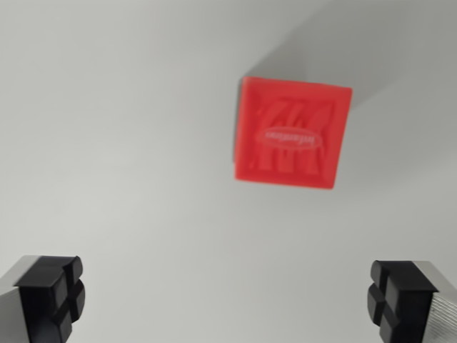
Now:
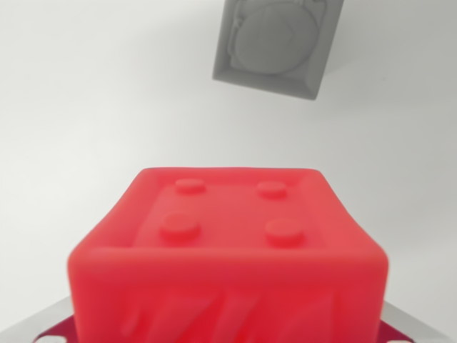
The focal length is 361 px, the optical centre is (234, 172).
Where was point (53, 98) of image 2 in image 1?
[111, 176]
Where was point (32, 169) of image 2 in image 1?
[97, 229]
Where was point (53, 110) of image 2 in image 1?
[111, 184]
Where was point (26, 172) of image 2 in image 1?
[92, 232]
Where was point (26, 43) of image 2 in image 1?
[88, 138]
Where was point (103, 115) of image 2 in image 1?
[148, 184]
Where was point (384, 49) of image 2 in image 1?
[358, 114]
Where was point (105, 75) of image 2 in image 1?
[148, 154]
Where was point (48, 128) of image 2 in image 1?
[108, 197]
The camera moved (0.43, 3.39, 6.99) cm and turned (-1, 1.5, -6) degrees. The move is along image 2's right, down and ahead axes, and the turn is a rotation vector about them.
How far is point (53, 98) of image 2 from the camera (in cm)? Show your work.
Same point in image 1: (111, 176)
Lens distortion: small
Corrected for the turn = (111, 176) rotated by (1, -1.5, 6) degrees = (101, 156)
Disparity in y = 156 - 98 = 58 px
Pixels from centre = 156 - 172 = -16 px
Depth = (focal length · move down - pixels from centre · move ahead) / disparity = (361 · 3.39 - (-16) · 6.99) / 58 = (1223.79 - (-111.84)) / 58 = 1335.63 / 58 = 23.0 cm
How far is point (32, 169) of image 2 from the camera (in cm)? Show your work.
Same point in image 1: (97, 229)
Lens distortion: small
Corrected for the turn = (97, 229) rotated by (1, -1.5, 6) degrees = (81, 208)
Disparity in x = 81 - 32 = 49 px
Pixels from centre = 81 - 234 = -153 px
Depth = (focal length · move right - pixels from centre · move ahead) / disparity = (361 · 0.43 - (-153) · 6.99) / 49 = (155.23 - (-1069.47)) / 49 = 1224.7 / 49 = 25.0 cm
